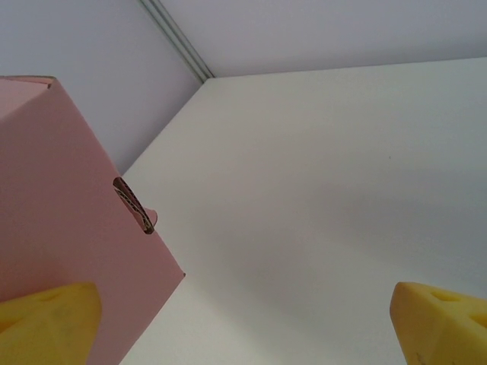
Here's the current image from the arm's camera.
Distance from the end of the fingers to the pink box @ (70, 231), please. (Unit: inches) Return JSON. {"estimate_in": 2.4}
